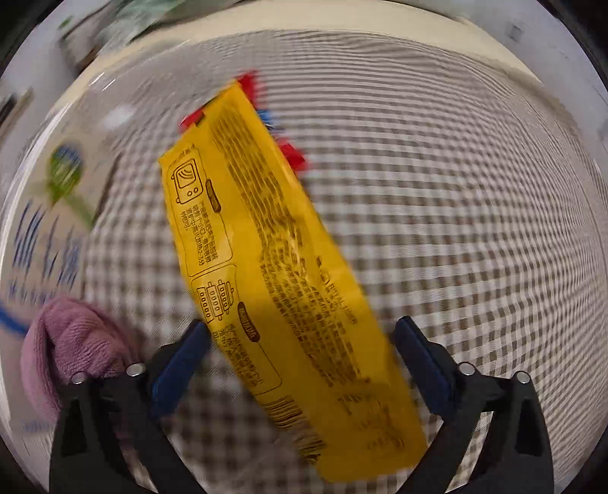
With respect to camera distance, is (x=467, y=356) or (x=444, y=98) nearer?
(x=467, y=356)

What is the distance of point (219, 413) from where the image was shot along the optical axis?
0.312ft

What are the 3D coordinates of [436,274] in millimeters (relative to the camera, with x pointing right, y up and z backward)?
(77, -11, -116)

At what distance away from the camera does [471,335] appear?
0.104 metres

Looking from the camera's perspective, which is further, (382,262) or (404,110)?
(404,110)

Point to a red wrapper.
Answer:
(291, 152)

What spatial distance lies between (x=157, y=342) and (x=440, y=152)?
233 millimetres

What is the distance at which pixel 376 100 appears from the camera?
0.164m

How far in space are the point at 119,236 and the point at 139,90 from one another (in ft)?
0.710

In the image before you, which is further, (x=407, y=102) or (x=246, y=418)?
(x=407, y=102)

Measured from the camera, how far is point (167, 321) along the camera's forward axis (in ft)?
0.350

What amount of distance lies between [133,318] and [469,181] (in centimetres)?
24.5

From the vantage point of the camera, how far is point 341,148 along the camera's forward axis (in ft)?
0.481

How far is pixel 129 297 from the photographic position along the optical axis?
10.9 centimetres

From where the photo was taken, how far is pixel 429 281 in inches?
4.55

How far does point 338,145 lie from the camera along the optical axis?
0.148m

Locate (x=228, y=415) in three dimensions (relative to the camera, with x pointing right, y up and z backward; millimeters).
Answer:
(-37, -82, -95)

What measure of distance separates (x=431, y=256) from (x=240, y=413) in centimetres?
13.4

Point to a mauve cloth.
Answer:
[72, 342]

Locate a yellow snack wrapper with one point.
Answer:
(274,266)
